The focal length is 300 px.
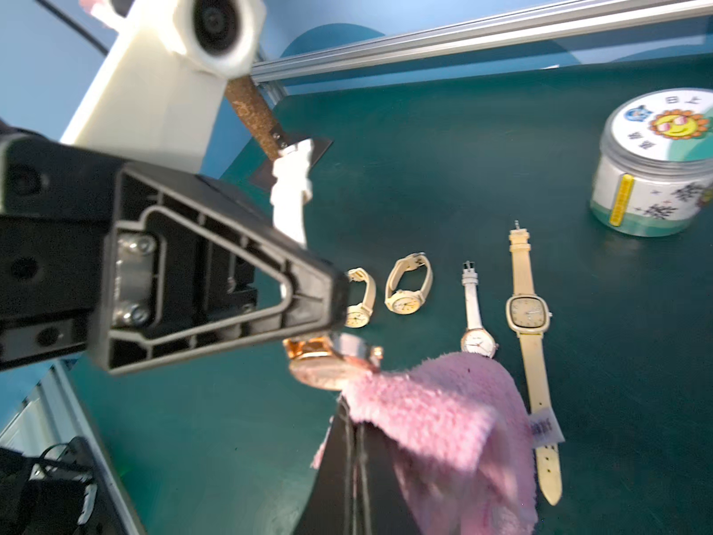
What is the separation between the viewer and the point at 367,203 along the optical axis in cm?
46.3

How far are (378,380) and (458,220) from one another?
1.083 feet

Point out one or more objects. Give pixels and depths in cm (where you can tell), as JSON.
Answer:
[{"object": "white-strap watch", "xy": [476, 342], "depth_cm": 29.8}, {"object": "square-dial watch", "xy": [526, 315], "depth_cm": 29.6}, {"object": "rose-gold watch", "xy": [328, 365]}]

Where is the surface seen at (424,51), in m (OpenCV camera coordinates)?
(0.114, -0.340, 0.490)

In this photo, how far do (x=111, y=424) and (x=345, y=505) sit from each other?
527 mm

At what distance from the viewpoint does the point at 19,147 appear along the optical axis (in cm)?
8.1

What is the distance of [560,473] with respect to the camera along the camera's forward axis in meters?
0.236

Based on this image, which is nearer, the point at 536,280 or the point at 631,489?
the point at 631,489

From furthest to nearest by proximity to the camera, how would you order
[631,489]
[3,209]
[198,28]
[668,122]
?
[668,122] → [631,489] → [198,28] → [3,209]

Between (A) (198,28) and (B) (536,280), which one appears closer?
(A) (198,28)

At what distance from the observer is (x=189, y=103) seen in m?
0.112

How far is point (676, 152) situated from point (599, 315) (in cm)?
13.4

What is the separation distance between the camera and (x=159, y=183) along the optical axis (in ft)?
0.314

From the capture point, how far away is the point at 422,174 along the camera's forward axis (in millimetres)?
451

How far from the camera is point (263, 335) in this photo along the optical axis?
0.102 metres

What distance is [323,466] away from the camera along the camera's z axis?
0.254 feet

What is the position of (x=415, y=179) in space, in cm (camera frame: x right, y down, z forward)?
(8.8, -12.7, 45.2)

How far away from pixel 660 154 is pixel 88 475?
68.4 centimetres
